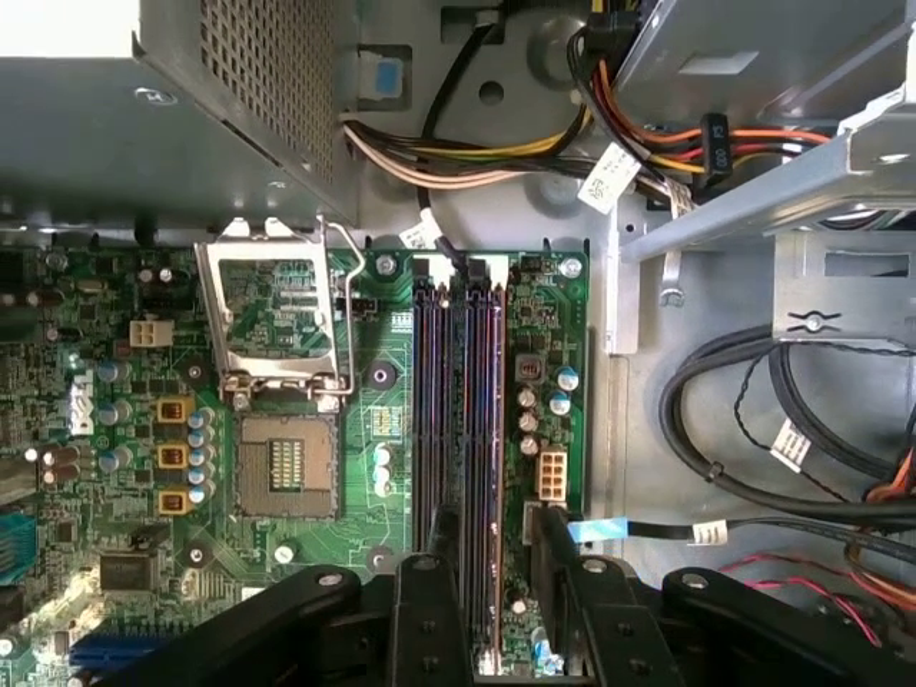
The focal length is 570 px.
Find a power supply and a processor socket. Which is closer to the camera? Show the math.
Power supply: pixel (216, 100), depth ~ 10.3 cm
Processor socket: pixel (288, 464), depth ~ 22.6 cm
Depths: 10.3 < 22.6
Answer: power supply
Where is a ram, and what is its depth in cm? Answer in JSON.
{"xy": [494, 388], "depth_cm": 21.3}
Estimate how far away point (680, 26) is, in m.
0.140
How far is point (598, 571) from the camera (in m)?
0.111
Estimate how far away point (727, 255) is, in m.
0.231
